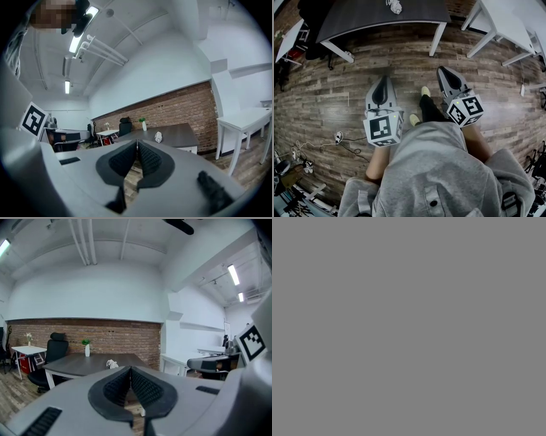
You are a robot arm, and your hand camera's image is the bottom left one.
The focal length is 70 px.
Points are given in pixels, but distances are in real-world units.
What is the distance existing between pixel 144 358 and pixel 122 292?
145.5cm

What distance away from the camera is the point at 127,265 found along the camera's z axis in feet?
5.08

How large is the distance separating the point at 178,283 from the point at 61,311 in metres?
2.44

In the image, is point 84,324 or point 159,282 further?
point 159,282

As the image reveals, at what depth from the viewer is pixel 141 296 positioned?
1.51 metres

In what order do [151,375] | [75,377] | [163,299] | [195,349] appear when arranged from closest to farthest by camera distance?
[151,375] < [75,377] < [163,299] < [195,349]

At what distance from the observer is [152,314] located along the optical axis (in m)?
1.54

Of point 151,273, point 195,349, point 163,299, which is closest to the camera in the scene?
point 163,299

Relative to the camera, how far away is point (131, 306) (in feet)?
4.66

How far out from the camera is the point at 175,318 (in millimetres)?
1594

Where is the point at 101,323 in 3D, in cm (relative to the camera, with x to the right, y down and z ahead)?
(-67.0, -7.5, 134.7)

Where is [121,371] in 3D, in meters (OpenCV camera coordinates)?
(-0.020, 0.060, 0.091)

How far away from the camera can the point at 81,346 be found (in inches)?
46.24

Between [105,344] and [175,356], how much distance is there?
4.269ft

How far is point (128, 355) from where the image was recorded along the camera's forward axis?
50.67 inches

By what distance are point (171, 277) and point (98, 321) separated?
1.92 m

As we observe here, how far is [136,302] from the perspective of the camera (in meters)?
1.47

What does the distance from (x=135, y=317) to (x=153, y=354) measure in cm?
91.5

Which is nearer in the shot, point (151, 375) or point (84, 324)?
point (151, 375)

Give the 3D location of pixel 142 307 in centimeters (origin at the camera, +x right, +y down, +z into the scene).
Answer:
(13.7, -41.6, 148.9)

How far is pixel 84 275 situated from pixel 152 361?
8.165 ft

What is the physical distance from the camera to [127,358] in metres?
1.08

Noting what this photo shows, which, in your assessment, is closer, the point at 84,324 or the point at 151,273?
the point at 84,324
